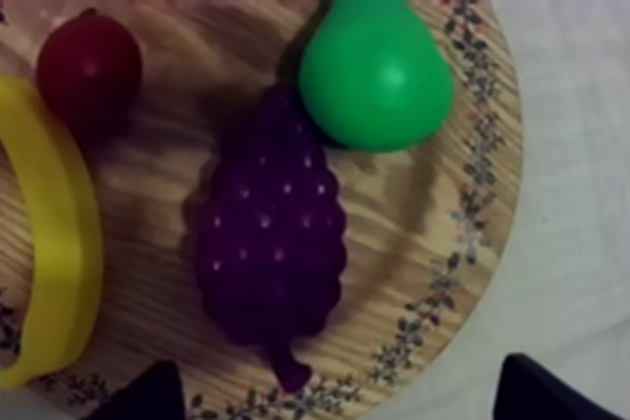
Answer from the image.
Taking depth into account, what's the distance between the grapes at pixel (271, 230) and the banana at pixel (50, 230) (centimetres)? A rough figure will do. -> approximately 10 cm
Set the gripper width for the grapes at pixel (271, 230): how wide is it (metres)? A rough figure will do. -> approximately 0.06 m
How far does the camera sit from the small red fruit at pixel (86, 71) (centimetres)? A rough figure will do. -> approximately 20 cm
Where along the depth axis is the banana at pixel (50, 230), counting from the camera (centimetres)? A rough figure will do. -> approximately 21 cm
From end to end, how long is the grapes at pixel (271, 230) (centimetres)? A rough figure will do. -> approximately 13 cm
